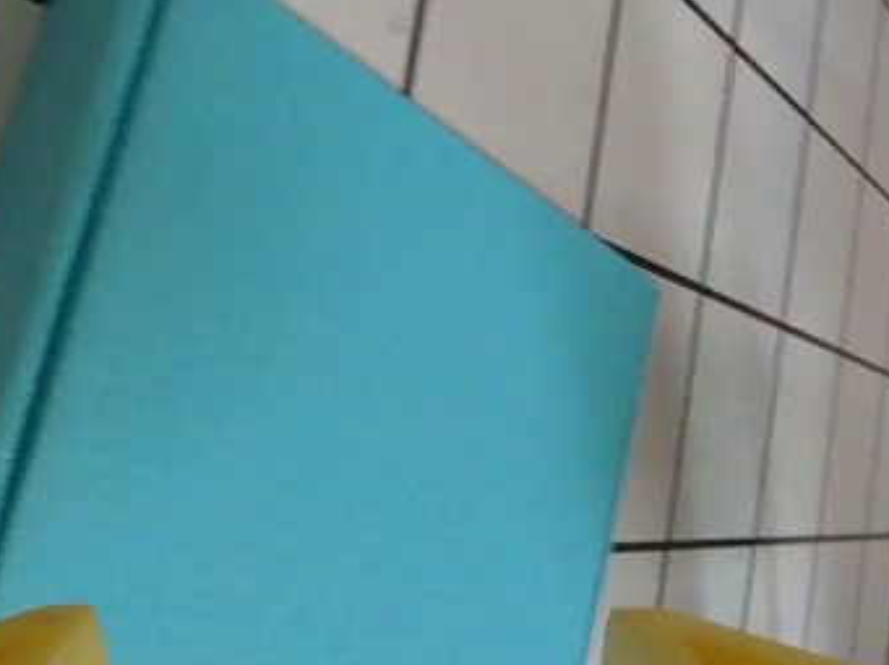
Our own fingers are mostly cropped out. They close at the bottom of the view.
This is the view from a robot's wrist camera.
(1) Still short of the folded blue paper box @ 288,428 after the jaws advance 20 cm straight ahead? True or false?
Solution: False
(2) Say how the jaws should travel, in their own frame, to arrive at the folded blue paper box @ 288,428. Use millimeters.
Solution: Left by 11 mm / down by 38 mm / forward by 91 mm
